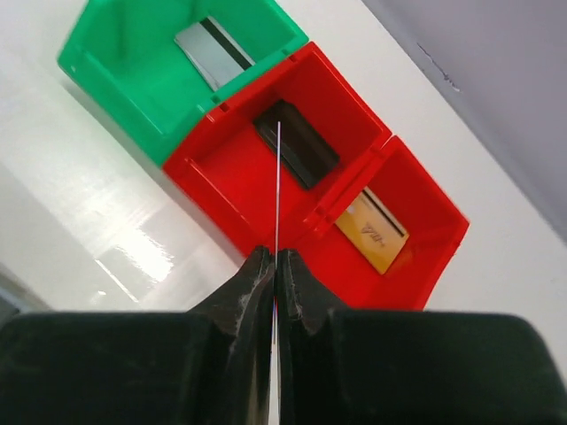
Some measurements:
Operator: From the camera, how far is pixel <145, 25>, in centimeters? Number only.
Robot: 31.4
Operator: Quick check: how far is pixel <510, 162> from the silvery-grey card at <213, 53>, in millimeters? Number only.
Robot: 467
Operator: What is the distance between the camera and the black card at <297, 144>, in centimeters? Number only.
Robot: 37.9
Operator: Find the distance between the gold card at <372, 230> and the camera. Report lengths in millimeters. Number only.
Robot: 381
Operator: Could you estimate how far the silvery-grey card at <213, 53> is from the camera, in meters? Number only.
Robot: 0.367
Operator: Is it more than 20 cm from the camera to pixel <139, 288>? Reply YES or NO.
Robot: YES
